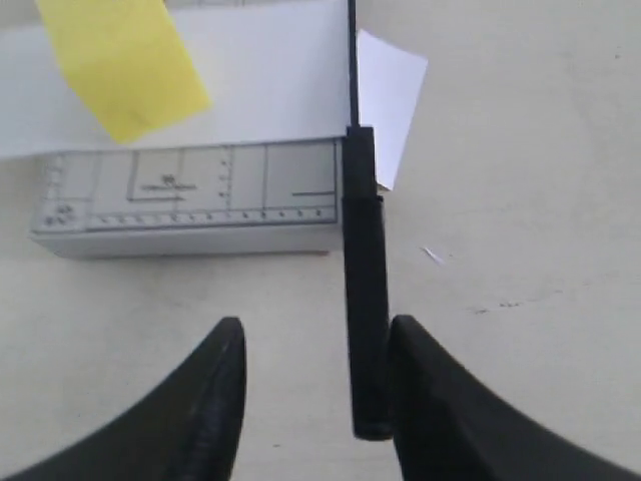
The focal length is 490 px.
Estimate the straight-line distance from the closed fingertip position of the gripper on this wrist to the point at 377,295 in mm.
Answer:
84

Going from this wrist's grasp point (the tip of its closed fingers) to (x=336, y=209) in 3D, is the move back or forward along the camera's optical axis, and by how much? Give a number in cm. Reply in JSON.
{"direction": "forward", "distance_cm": 14.2}

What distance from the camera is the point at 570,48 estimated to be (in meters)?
0.33

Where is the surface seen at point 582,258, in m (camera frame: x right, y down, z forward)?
(0.145, 0.021, 0.274)

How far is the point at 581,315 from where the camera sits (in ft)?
0.86

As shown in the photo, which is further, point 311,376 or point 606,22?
point 606,22

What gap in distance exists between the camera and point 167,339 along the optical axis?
28.5cm

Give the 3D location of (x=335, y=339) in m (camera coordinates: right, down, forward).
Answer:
(0.009, 0.066, 0.273)

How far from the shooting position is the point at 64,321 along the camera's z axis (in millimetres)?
297

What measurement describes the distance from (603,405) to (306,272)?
6.49 inches

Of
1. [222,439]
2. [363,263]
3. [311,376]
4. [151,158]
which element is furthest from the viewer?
[151,158]

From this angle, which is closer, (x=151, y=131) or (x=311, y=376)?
(x=311, y=376)

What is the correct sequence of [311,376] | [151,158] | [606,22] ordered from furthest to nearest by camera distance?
[606,22] > [151,158] > [311,376]

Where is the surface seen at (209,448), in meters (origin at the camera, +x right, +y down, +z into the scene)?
(-0.018, 0.038, 0.082)

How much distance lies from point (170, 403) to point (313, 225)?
185 mm

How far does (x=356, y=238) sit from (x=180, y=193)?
0.12 m

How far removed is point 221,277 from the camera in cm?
29.6

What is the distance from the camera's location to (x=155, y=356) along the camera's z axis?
0.925ft

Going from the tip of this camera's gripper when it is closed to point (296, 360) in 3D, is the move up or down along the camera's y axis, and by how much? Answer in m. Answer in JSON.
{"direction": "down", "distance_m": 0.045}

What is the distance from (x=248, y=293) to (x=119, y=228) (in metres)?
0.08

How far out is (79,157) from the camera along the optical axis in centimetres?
29.6

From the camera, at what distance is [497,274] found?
276 mm

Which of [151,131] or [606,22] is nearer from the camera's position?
[151,131]

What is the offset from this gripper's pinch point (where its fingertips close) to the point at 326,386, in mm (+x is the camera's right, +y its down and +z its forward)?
(4, 57, 144)

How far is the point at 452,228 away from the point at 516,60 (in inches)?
5.18

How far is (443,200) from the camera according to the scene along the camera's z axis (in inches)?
11.74

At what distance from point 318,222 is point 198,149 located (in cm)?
8.6
